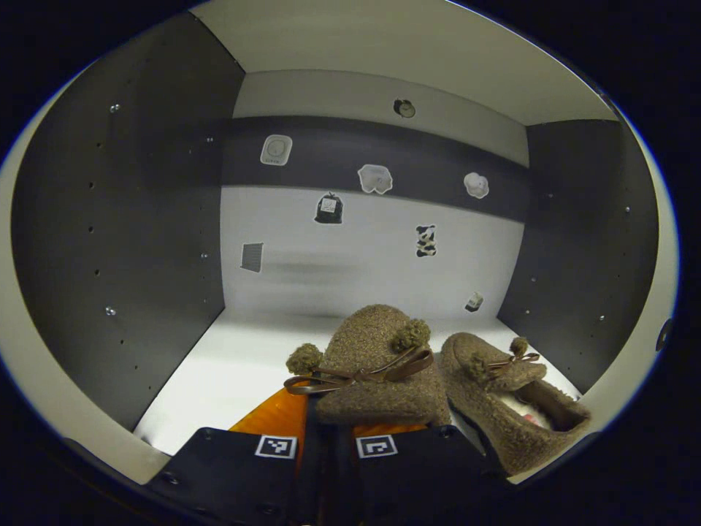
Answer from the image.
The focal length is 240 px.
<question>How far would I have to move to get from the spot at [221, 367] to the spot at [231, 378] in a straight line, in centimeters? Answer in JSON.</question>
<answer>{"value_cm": 2.3}</answer>
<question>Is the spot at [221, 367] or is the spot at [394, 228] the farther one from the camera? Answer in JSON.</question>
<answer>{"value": "spot at [394, 228]"}</answer>
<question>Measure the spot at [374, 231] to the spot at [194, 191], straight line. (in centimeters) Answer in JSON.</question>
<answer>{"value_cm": 22.6}</answer>
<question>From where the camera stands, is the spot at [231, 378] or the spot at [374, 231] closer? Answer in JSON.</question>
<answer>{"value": "spot at [231, 378]"}</answer>
